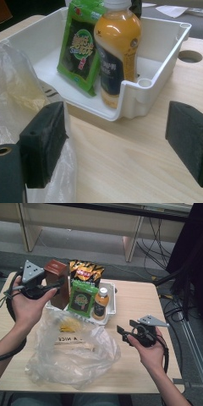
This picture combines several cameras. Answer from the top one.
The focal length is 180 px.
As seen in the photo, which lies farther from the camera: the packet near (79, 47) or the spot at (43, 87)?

The packet near (79, 47), it's more distant.

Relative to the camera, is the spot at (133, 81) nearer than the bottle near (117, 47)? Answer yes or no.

No

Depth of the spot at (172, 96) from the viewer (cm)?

About 31.1 cm from the camera.

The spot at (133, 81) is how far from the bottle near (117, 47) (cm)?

Around 6.9 cm, point to point.

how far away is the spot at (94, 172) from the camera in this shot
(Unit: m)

0.230 m, roughly.

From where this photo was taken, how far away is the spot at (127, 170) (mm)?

229 mm or so.

